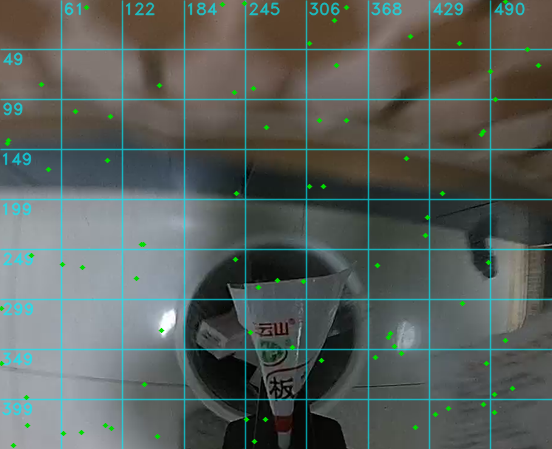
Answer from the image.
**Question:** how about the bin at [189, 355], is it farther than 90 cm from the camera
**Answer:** no

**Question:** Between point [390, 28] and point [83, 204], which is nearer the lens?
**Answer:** point [390, 28]

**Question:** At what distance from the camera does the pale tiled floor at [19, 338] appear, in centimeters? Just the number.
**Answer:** 60.7

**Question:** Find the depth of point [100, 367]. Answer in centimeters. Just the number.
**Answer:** 63.5

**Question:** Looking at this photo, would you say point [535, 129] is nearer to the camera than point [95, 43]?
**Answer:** no

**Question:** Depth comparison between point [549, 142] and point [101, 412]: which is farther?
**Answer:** point [101, 412]

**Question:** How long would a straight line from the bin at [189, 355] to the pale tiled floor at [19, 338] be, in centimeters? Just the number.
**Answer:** 44.4

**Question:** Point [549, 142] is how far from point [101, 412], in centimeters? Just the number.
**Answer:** 79.7

